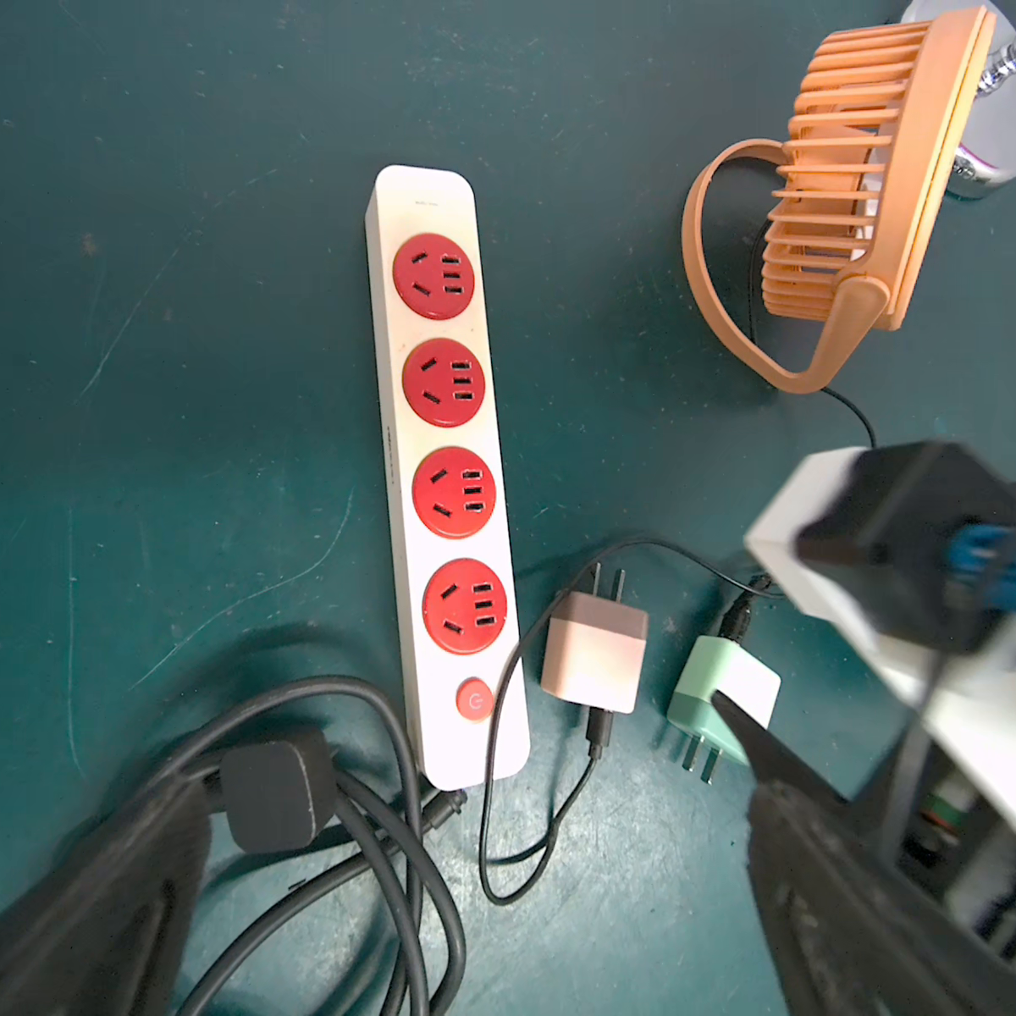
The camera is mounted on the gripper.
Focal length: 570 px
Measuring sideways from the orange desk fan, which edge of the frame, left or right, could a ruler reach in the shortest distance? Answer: Right
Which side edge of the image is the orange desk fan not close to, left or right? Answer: Left
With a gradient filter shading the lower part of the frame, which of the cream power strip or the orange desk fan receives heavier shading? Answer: The cream power strip
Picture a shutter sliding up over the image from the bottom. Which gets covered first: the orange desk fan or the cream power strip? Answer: The cream power strip
